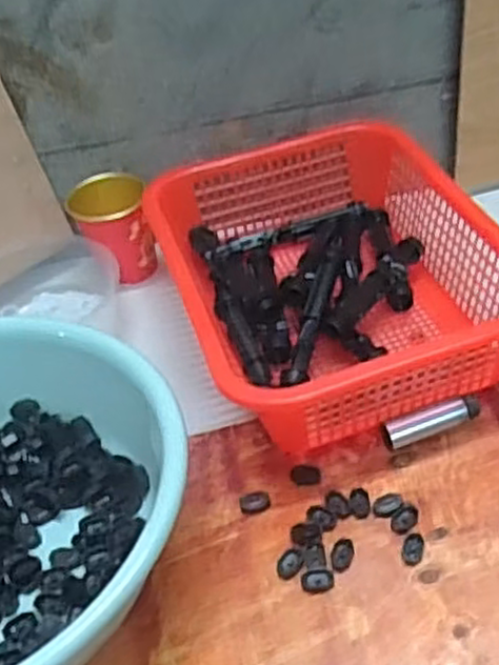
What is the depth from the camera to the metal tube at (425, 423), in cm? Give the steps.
Edge pixels: (384, 439), (480, 406)
Physical size parallel to the image plane: about 7.7 cm
Size in the image = sqrt((480 - 384)^2 + (439 - 406)^2) = 102 px
Focal length: about 770 px
Distance = focal length * physical size / size in the image = 770 * 7.7 / 102 = 58.1 cm
